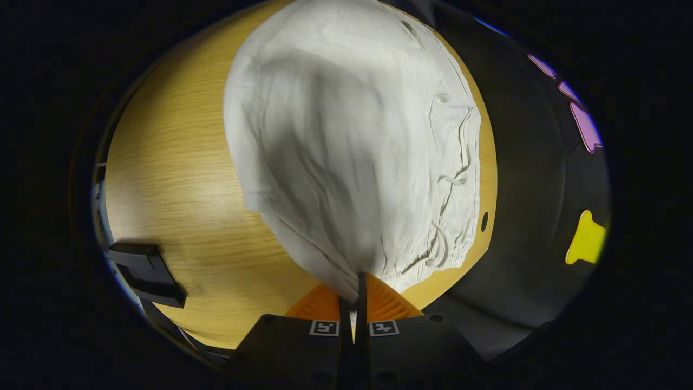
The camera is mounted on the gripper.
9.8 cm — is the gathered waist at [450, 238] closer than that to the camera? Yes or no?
no
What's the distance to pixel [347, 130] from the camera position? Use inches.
4.9
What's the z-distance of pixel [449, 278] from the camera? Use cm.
27.2
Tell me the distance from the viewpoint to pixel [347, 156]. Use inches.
5.0
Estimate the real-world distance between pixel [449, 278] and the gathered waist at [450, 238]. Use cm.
14.6
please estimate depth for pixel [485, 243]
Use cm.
39.0
